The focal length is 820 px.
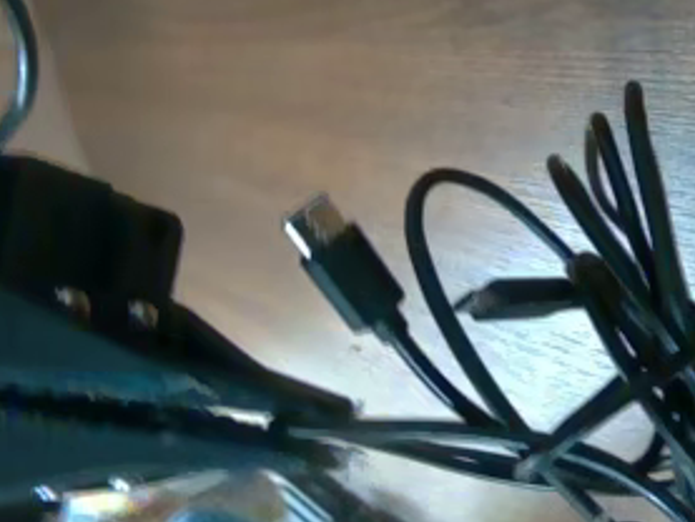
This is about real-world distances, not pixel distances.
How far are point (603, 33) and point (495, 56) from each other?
2.10 inches

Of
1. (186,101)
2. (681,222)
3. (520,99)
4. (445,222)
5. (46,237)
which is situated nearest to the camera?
(46,237)

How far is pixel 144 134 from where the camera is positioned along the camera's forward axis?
689 mm

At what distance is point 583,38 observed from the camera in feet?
0.806

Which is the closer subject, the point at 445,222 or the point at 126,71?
the point at 445,222

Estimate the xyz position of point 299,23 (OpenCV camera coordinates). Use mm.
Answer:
(-21, -114, 401)

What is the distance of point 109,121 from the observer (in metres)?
0.761

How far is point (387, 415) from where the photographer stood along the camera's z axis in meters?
0.478

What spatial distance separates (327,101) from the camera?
0.404 meters

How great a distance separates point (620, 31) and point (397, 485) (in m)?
0.344

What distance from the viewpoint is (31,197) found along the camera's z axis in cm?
21.2

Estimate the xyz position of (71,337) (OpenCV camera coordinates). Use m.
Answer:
(-0.052, 0.015, 0.170)

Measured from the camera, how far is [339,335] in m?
0.494

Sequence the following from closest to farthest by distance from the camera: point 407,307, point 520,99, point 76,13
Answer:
point 520,99 → point 407,307 → point 76,13

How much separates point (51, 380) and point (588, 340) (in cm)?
19.2

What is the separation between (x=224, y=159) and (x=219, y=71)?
0.065 meters

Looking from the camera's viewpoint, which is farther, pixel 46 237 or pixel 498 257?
pixel 498 257

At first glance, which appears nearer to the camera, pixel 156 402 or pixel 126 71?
pixel 156 402

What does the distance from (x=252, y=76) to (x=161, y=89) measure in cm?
16.4

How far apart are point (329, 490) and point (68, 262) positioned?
414 mm

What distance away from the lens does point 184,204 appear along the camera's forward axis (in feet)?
2.187

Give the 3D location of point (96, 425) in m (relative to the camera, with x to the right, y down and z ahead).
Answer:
(-0.047, 0.031, 0.167)

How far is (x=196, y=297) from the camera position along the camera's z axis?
0.732 metres
